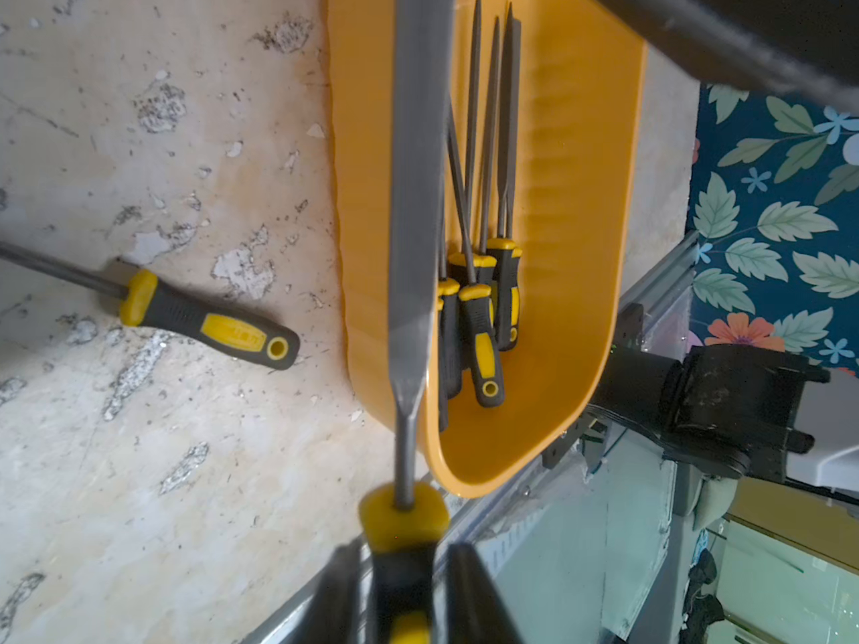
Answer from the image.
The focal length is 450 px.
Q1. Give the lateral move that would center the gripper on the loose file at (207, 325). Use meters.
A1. left by 0.067 m

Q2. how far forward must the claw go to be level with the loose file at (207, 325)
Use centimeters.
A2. about 6.9 cm

